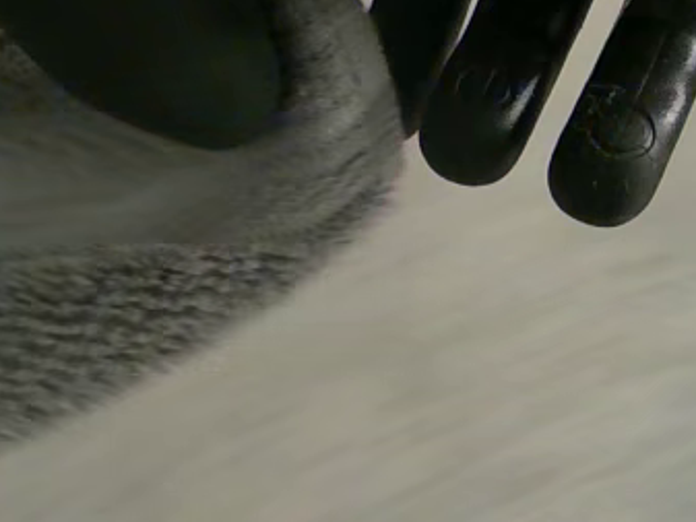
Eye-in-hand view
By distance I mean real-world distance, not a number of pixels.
How long would a straight line from pixel (54,436) to pixel (133,405) be?
Answer:
distance from pixel (54,436) to pixel (133,405) is roughly 53 mm
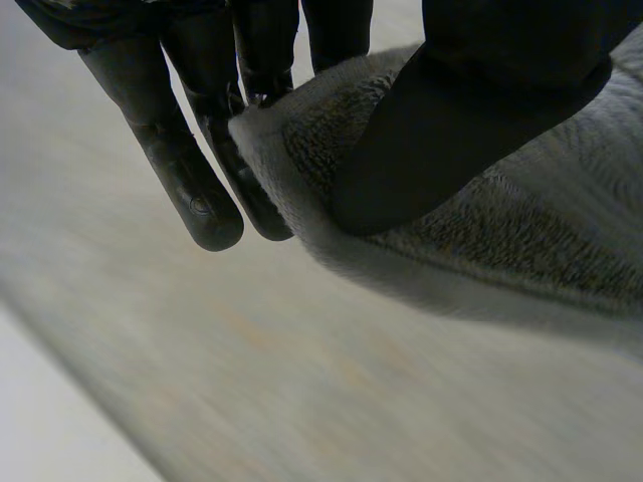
How long would a straight line from pixel (431,430) to pixel (35,387) be?
Answer:
distance from pixel (431,430) to pixel (35,387) is roughly 547 mm
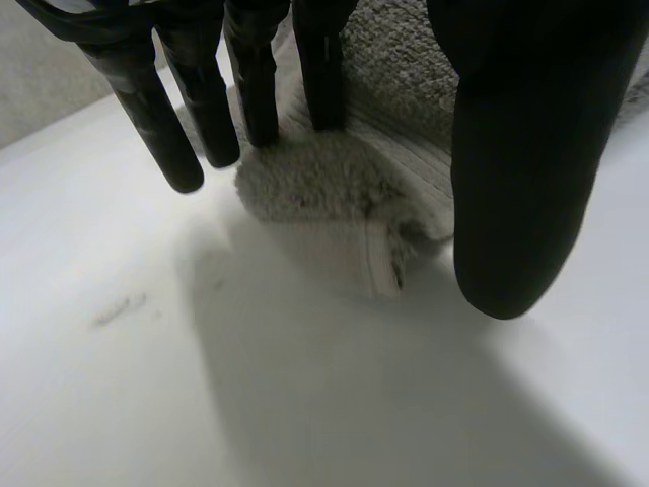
How long would a straight line from pixel (67,81) to pixel (54,199) be?
Answer:
distance from pixel (67,81) to pixel (54,199) is roughly 354 mm
